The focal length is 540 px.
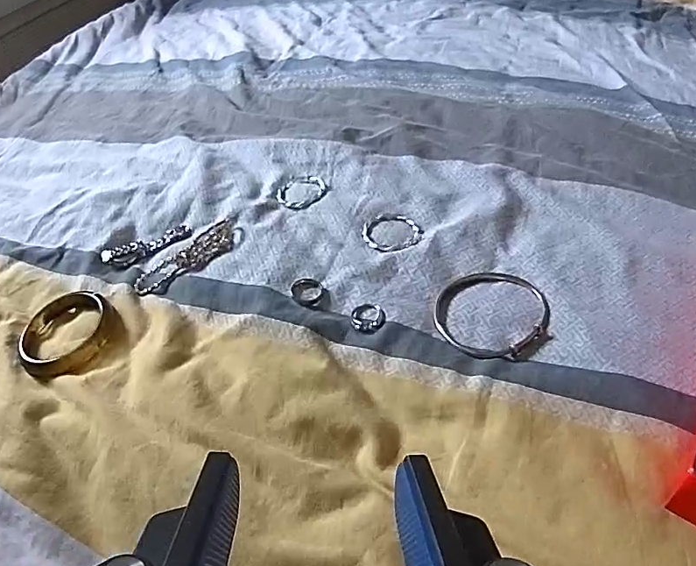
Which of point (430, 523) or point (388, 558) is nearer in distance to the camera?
point (430, 523)

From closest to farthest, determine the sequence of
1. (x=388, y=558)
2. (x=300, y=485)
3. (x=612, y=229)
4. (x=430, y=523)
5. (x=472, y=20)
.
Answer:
(x=430, y=523)
(x=388, y=558)
(x=300, y=485)
(x=612, y=229)
(x=472, y=20)

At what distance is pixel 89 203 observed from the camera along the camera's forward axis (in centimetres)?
46.3

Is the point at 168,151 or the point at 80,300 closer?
the point at 80,300

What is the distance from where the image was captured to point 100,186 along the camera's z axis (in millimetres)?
492

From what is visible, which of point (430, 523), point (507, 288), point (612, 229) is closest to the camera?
point (430, 523)

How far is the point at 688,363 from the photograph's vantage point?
0.271 meters

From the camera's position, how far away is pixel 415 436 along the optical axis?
0.867ft

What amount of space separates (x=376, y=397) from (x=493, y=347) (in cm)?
7.5

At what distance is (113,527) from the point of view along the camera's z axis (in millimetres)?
232

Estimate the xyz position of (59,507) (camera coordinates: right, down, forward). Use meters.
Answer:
(-0.155, 0.119, 0.243)

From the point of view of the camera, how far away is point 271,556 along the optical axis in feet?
0.710

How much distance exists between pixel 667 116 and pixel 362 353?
18.00 inches

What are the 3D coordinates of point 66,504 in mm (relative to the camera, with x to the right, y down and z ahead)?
(-151, 117, 244)

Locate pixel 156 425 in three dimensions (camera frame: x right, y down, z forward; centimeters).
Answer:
(-10.5, 7.7, 27.5)

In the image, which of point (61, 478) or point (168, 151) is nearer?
point (61, 478)

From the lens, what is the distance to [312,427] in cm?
27.2

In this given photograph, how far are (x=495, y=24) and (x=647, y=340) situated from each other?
0.657 m

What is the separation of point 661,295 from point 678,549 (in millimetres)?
169

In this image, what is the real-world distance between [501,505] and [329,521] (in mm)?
81

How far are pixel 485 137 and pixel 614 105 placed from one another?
7.21 inches

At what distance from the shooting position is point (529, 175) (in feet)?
1.379

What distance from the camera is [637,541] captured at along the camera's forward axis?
0.666ft
